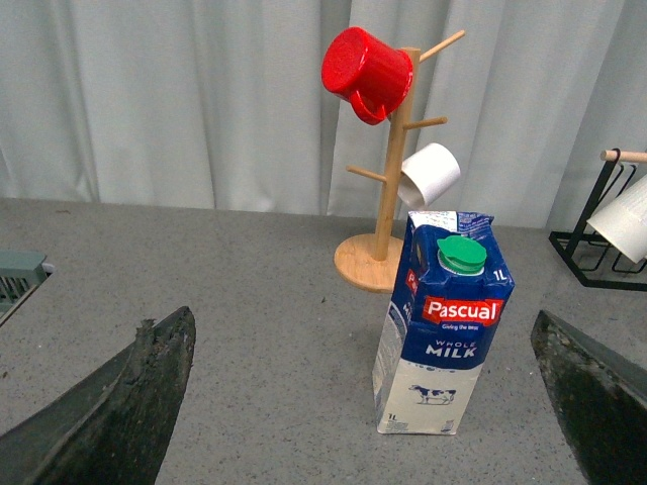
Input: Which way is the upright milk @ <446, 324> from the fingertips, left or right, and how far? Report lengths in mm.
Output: right: 76
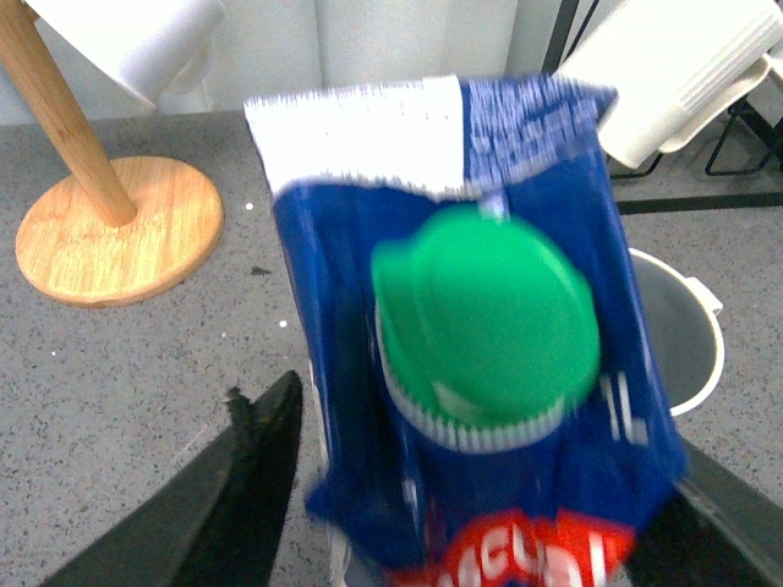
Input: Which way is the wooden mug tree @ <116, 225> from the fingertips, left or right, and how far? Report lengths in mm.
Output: left: 190
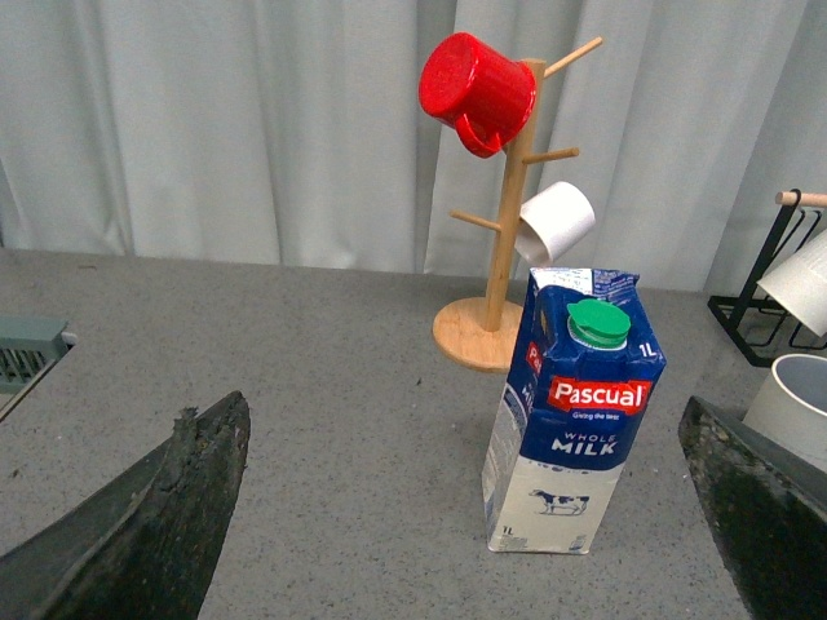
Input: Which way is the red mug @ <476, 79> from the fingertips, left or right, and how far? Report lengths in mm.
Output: right: 38
